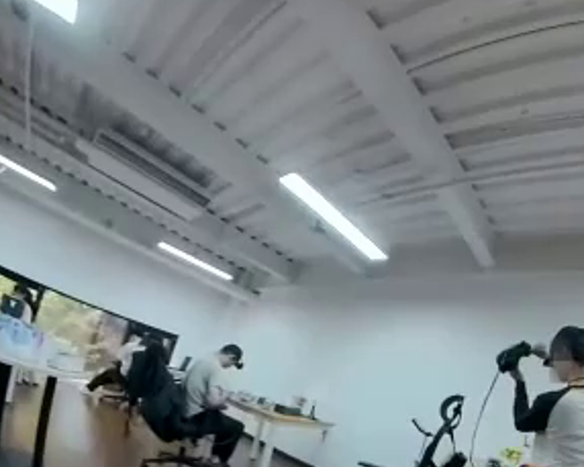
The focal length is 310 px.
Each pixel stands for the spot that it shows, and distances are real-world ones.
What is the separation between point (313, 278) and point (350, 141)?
8.750ft

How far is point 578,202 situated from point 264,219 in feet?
11.828

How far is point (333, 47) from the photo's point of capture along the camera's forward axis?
161.7 cm

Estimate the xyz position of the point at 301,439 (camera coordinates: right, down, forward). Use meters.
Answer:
(-0.037, 2.589, 3.467)

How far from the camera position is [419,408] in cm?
249.3

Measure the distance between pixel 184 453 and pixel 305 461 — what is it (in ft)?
5.578

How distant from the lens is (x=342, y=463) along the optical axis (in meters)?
2.809

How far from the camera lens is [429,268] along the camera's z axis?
3.265m

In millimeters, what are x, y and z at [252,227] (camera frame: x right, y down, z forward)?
(-564, -91, 4719)

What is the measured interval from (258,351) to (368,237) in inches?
128.92

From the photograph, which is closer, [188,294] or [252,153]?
[252,153]

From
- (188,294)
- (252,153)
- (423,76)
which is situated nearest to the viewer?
(423,76)

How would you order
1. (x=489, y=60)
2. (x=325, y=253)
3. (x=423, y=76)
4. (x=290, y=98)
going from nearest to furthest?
(x=489, y=60), (x=423, y=76), (x=290, y=98), (x=325, y=253)

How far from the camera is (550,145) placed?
66.97 inches

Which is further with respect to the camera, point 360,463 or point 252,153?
point 252,153

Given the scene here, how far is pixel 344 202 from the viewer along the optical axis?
10.975ft

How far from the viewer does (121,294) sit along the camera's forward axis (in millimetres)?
5280

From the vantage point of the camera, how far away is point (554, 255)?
222.9 cm

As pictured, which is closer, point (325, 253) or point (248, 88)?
point (248, 88)

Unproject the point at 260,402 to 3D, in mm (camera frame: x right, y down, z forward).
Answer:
(-385, 1571, 2758)

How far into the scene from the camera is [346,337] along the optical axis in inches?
146.63

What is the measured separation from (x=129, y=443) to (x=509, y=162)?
4.235m

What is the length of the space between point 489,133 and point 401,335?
223.0 cm
